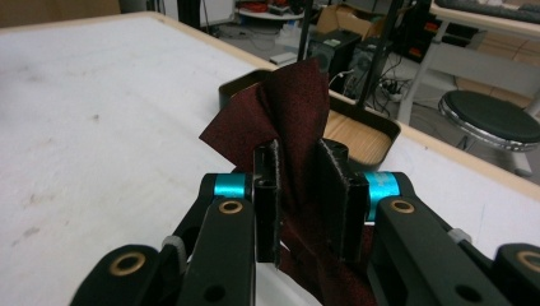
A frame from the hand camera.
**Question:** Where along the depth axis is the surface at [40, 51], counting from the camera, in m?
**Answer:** 0.41 meters

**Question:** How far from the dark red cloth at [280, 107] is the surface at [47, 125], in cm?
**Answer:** 29 centimeters

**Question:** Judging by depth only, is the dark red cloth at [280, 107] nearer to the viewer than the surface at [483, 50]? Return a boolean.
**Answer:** True

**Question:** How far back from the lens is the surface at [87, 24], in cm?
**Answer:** 51 centimeters

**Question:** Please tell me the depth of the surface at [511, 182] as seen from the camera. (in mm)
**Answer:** 301 millimeters

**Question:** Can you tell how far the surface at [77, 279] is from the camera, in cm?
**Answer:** 17 centimeters

